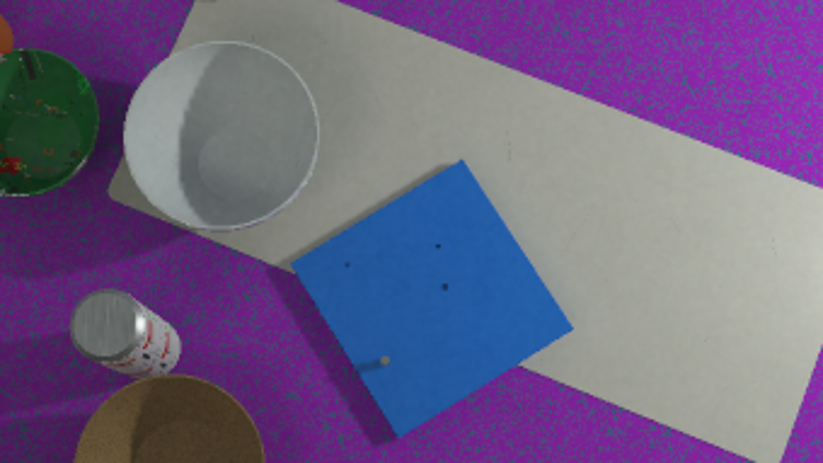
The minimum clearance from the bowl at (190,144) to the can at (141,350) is 0.071m.
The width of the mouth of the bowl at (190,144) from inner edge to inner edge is 0.149m.
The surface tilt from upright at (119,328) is 90°.
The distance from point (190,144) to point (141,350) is 0.216m.
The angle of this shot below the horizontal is 76°.
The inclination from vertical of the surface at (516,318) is 90°.
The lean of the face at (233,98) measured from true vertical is 39°.
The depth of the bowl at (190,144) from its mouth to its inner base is 0.074m.
